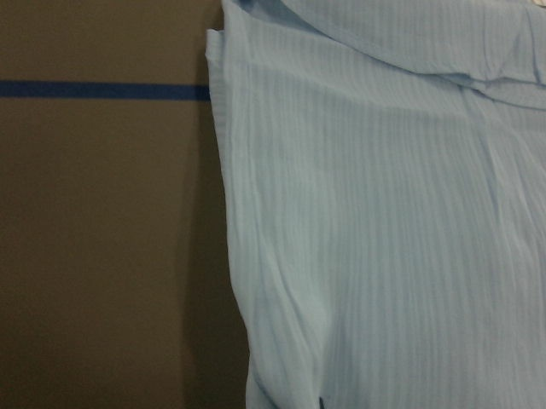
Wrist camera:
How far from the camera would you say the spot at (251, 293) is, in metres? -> That's 0.162 m.
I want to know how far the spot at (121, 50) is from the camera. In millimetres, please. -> 218 mm or so.
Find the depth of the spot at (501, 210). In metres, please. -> Its depth is about 0.226 m.
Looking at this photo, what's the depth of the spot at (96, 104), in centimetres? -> Around 20.3 cm.
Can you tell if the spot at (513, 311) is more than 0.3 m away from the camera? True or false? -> false
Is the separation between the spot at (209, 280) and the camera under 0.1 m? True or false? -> false
